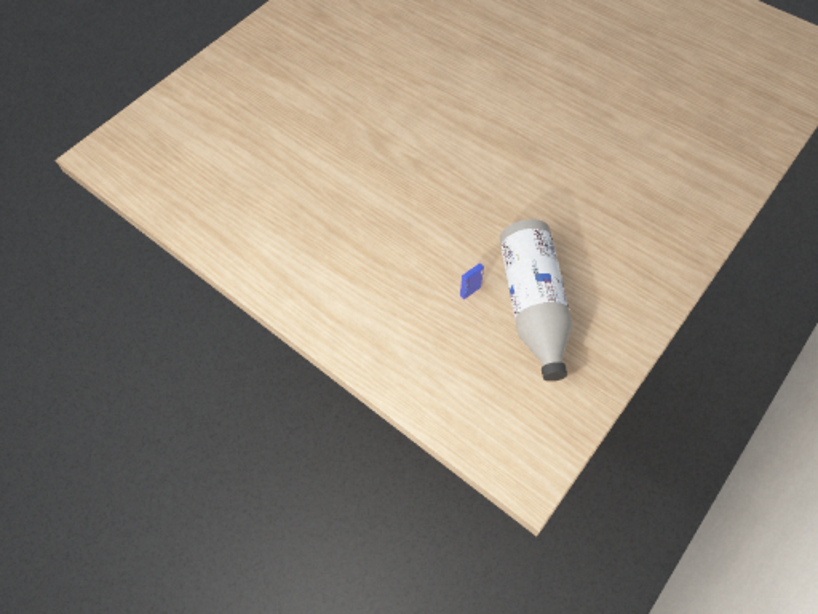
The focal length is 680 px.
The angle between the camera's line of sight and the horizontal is 61 degrees.
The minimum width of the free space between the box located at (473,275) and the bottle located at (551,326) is 3.2 centimetres.
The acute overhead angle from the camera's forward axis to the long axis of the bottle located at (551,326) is 4 degrees.
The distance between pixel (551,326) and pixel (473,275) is 12.4 centimetres.
